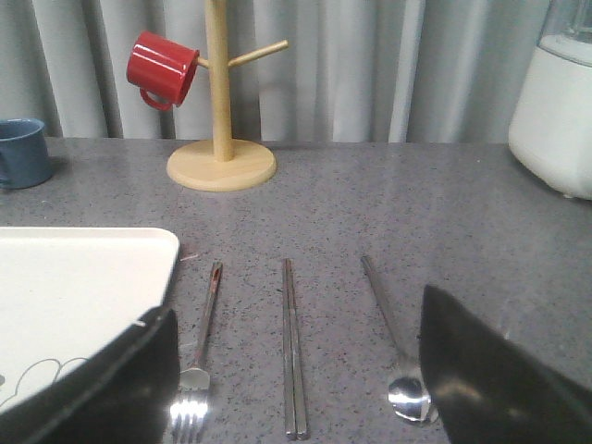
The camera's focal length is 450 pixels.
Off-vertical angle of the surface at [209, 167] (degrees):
90
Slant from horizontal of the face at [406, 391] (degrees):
0
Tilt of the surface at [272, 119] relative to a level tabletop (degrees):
89
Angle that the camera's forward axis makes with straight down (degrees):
57
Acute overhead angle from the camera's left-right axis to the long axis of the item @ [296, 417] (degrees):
87
